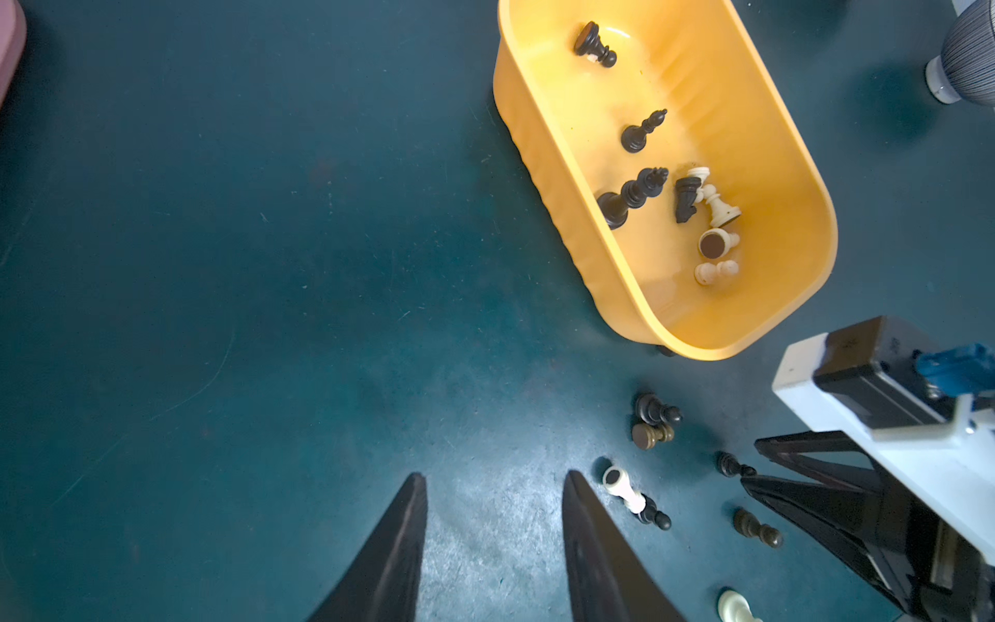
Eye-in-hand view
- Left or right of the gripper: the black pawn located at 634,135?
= right
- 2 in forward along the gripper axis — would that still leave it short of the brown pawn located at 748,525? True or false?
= True
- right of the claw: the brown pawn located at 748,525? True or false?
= True
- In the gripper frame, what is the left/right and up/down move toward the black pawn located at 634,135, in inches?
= 4.1 right, 3.0 up
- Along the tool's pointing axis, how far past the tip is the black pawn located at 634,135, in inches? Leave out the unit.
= 8.7
